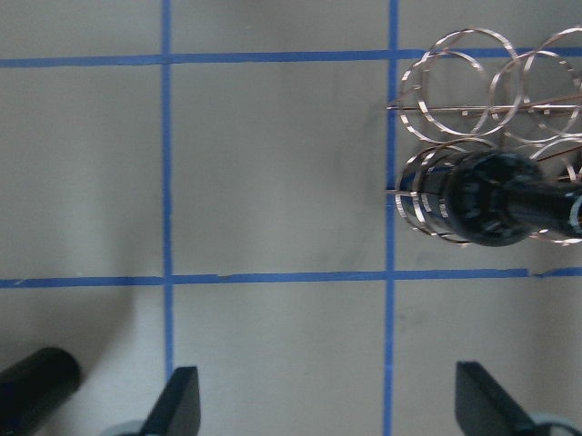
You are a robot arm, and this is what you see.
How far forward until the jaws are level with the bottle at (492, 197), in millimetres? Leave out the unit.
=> 122
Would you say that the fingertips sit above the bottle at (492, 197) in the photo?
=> no
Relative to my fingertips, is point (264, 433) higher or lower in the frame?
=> lower
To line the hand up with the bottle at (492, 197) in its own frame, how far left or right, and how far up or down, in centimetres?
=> 12 to the right, then 6 up
